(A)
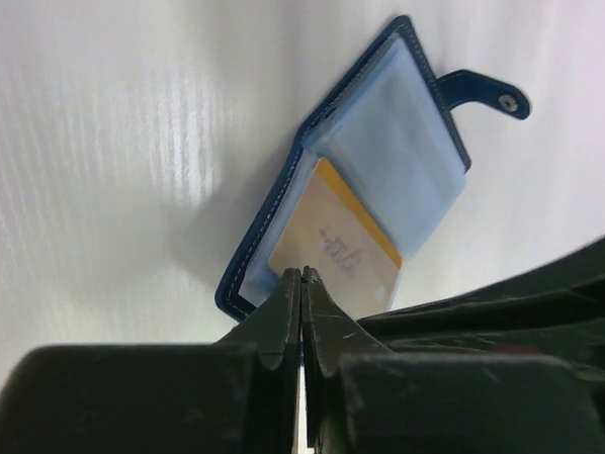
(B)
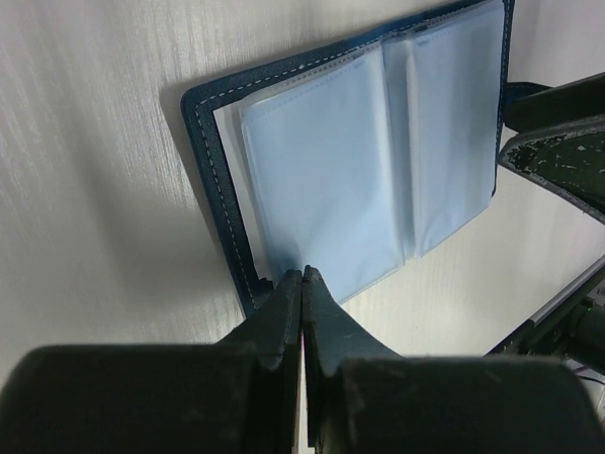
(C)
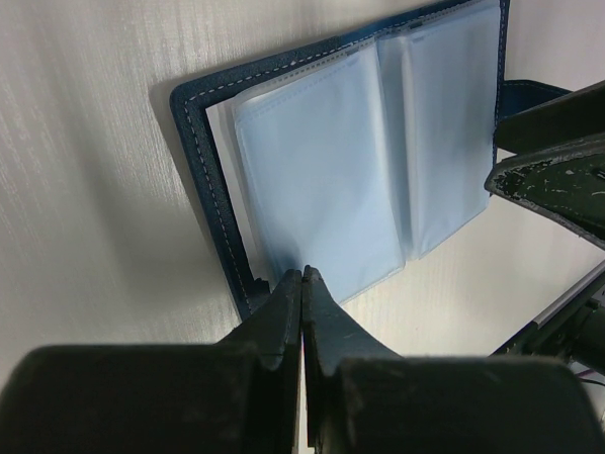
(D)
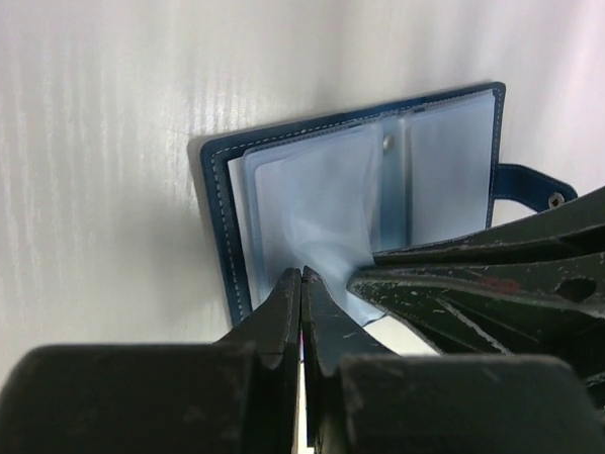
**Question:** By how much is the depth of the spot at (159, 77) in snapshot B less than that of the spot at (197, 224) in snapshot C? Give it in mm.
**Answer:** 21

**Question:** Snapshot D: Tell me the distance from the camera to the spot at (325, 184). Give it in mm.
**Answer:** 151

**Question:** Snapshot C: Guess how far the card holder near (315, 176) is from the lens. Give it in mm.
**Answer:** 137

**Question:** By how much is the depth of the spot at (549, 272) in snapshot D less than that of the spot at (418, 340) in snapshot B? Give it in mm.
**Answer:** 120

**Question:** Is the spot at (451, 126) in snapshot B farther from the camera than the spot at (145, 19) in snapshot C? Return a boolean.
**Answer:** True

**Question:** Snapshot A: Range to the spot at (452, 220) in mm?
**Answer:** 255

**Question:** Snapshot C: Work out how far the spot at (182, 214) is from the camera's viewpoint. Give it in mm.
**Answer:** 118

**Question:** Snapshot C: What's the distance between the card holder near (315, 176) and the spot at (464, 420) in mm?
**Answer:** 112

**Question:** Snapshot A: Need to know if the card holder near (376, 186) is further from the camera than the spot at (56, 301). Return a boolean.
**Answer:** True

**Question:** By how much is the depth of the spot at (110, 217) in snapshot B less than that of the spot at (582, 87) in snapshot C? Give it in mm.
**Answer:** 143

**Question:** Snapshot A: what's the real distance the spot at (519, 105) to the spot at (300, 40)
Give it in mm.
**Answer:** 118

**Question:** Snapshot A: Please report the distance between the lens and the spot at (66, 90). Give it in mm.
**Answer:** 120

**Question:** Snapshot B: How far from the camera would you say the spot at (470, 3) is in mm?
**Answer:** 157

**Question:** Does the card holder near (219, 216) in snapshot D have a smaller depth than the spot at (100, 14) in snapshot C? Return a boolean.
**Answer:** False

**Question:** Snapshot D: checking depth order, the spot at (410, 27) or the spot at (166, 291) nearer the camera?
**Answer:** spot at (166, 291)

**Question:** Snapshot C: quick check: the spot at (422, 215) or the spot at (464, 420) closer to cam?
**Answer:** spot at (464, 420)

